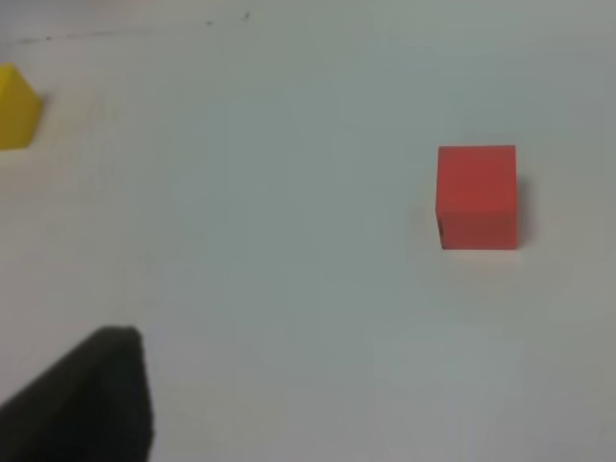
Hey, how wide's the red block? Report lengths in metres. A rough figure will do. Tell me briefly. The width across the red block works out to 0.04 m.
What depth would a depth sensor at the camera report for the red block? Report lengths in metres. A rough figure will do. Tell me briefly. The estimated depth of the red block from the camera is 0.38 m.
